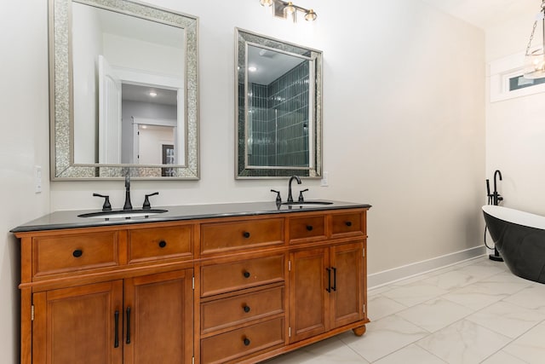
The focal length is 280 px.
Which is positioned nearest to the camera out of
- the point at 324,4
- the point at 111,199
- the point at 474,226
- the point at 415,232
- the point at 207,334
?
the point at 207,334

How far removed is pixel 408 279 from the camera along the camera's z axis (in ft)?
10.2

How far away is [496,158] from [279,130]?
340cm

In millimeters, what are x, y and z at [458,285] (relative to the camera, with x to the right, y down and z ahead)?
(1982, 1097, 2947)

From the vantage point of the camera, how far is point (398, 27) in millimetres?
3059

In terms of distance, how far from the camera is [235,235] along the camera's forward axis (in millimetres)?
1572

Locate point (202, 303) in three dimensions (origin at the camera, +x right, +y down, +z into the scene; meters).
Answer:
(-0.37, 0.65, 1.47)

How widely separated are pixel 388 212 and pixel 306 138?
1297 mm

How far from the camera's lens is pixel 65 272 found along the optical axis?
3.92 feet

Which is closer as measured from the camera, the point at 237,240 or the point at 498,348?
the point at 237,240

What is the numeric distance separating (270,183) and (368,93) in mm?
1459

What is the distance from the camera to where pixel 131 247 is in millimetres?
1316

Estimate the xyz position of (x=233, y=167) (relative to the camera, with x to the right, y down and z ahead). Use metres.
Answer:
(-0.30, -0.11, 2.16)

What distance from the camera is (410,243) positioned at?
3.16 meters

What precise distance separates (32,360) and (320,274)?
149 centimetres

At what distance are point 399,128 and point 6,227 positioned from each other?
10.7 feet

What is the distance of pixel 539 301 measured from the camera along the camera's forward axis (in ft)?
8.29

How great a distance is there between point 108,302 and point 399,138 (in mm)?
3003

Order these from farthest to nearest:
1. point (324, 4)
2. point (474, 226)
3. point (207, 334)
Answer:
point (474, 226), point (324, 4), point (207, 334)

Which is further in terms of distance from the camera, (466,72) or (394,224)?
(466,72)

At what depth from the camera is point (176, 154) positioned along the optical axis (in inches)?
77.5

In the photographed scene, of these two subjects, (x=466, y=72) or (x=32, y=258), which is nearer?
(x=32, y=258)

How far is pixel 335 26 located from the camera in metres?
2.64
